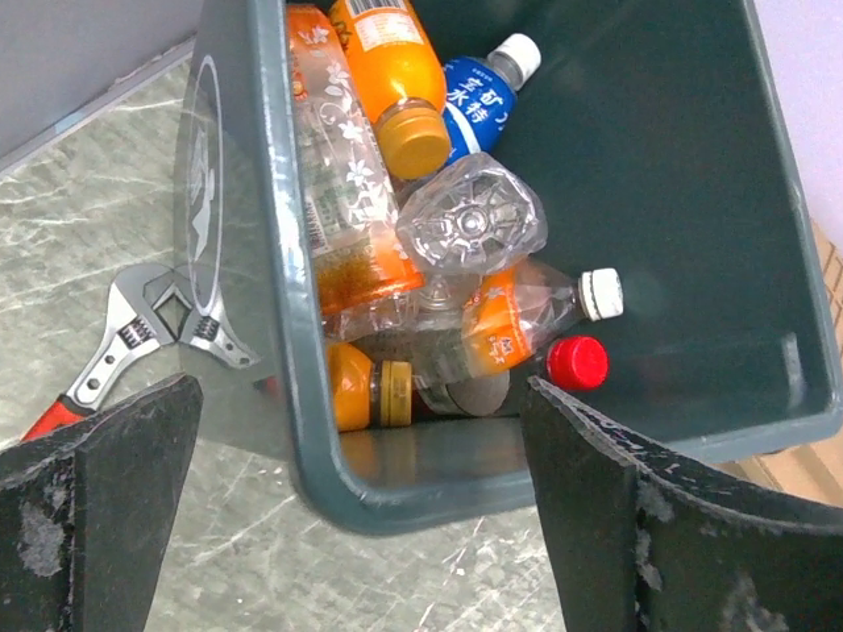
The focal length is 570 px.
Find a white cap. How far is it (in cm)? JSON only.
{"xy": [602, 292], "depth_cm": 34.2}
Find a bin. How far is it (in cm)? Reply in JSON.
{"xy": [644, 144], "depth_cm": 34.4}
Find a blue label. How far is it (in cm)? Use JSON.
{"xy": [478, 98], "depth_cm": 37.0}
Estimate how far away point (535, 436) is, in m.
0.134
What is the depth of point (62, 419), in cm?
39.9
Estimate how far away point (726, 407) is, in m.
0.269
